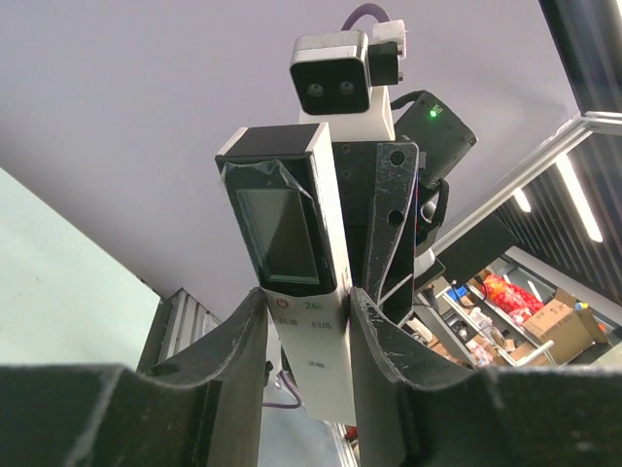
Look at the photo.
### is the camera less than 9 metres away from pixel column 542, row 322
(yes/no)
Yes.

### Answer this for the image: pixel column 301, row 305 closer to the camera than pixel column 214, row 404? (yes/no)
No.

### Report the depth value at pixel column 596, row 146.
2.649 metres.

